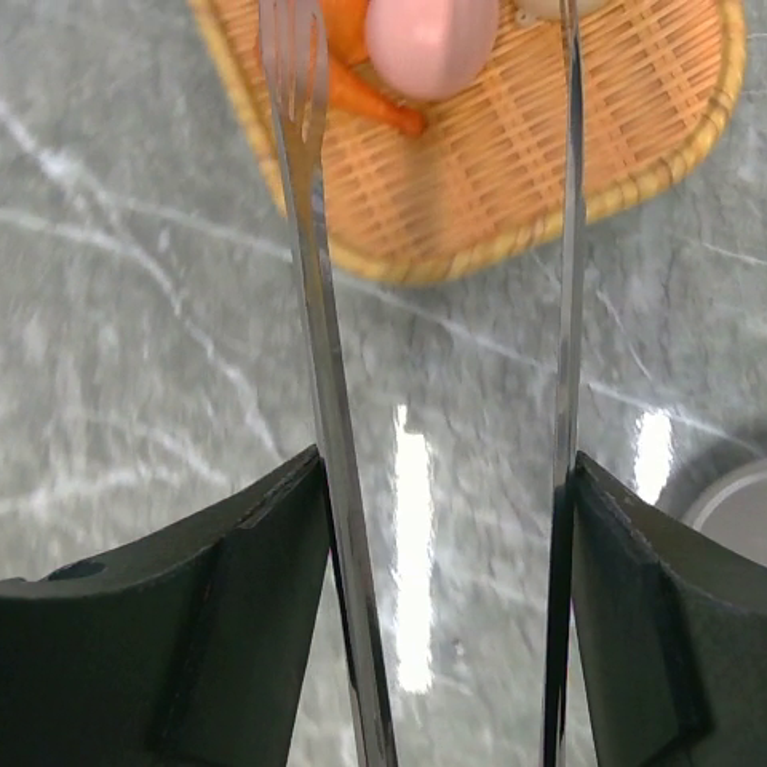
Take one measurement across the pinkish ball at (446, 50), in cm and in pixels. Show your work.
Physical size ≈ 4.6 cm
Endpoints: (368, 50), (491, 50)
Size in pixels = 491 − 368 = 123 px
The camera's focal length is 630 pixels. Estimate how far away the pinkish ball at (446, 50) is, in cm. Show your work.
Distance = focal length × physical size ÷ size in pixels = 630 × 4.6 ÷ 123 = 23.6 cm
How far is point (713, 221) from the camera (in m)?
0.27
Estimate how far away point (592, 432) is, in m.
0.28
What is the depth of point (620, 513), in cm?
10.1
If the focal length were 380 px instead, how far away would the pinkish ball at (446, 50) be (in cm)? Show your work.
Distance = focal length × physical size ÷ size in pixels = 380 × 4.6 ÷ 123 = 14.2 cm
